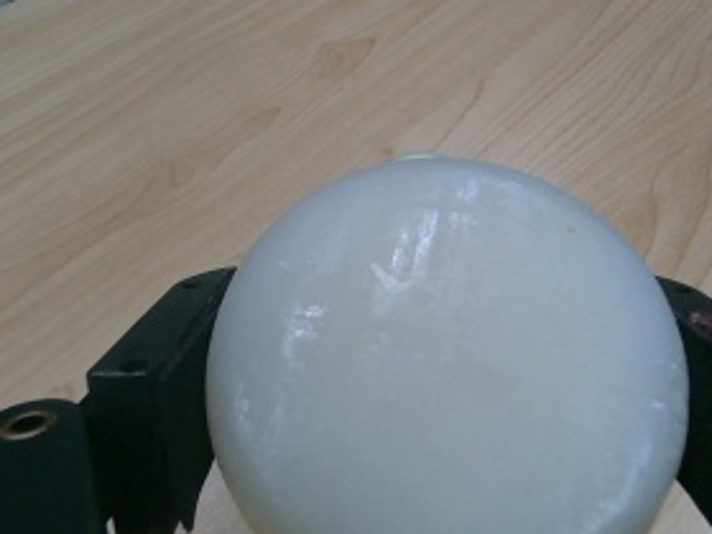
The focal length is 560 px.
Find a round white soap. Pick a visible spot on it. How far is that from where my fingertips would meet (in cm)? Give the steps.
Where the fingertips would meet: at (420, 310), depth: about 11.4 cm
Round white soap: at (450, 381), depth: about 6.7 cm
Ahead = object depth - fingertip depth = 6.7 - 11.4 = -4.7 cm
Right of the fingertips: about 0.0 cm
Down from the fingertips: about 0.6 cm
Total distance = sqrt(ahead^2 + right^2 + down^2) = sqrt((-4.7)^2 + 0.0^2 + 0.6^2) = 4.7 cm
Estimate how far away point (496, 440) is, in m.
0.07
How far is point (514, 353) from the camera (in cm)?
6.8
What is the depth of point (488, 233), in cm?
7.4
